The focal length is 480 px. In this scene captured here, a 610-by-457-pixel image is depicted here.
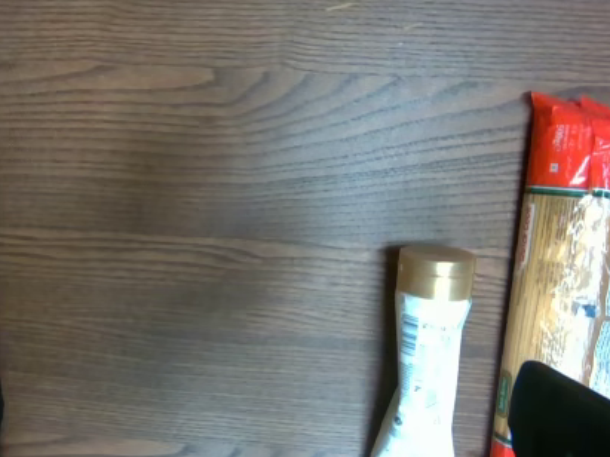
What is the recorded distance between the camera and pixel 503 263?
377 mm

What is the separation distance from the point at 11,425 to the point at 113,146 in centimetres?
23.9

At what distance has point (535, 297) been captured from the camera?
352 millimetres

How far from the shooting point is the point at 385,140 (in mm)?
362

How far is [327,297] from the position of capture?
37.0 cm

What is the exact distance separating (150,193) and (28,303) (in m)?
0.130

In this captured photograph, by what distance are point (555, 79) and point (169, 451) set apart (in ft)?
1.327

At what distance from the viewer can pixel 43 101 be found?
0.339 m

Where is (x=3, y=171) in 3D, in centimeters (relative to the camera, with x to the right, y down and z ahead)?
(-23.0, -4.4, 34.2)

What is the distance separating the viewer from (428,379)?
32.5 cm

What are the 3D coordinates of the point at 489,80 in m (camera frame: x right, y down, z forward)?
(0.132, -0.107, 0.363)

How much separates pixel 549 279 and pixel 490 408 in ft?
0.373

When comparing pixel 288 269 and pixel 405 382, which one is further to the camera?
pixel 288 269

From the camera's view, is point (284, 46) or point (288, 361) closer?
point (284, 46)

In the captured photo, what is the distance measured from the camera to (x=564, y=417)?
81mm

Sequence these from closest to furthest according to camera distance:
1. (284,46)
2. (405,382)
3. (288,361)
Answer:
(405,382)
(284,46)
(288,361)

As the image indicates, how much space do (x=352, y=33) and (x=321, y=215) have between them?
13.5 cm

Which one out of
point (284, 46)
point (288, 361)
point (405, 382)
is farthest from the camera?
point (288, 361)

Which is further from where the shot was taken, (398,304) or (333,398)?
(333,398)

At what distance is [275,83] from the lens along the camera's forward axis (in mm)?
351

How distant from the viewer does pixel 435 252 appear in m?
0.345

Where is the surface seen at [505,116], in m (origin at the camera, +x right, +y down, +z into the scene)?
(0.144, -0.082, 0.367)
